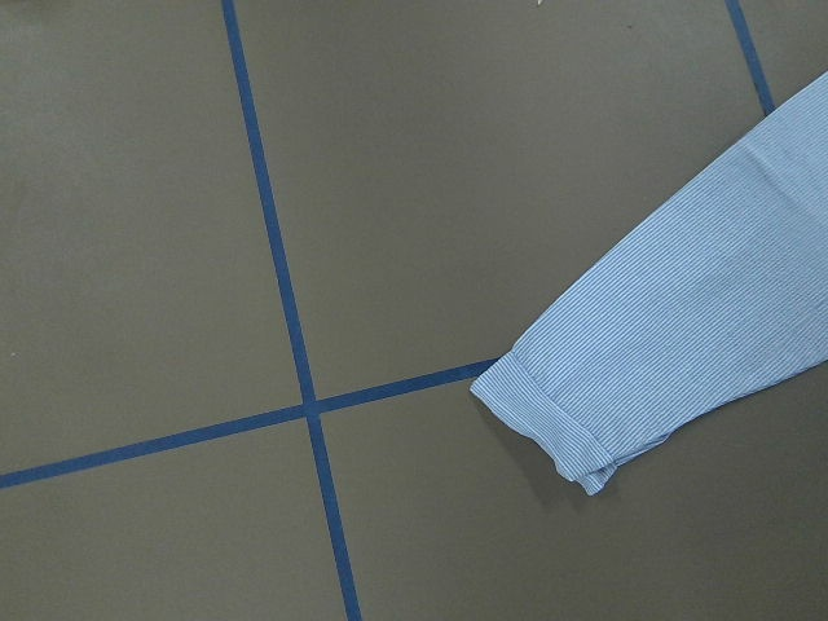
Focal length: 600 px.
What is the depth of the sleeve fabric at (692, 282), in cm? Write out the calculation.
Actual size ~ 15.1 cm
Opposite edges: (642, 223), (776, 382)
Apparent size = sqrt((776 - 642)**2 + (382 - 223)**2) = 208 px
Depth = focal length * actual size / apparent size = 600 * 15.1 / 208 = 43.6 cm
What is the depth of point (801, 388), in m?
0.44
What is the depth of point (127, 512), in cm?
44.4
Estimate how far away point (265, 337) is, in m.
0.46
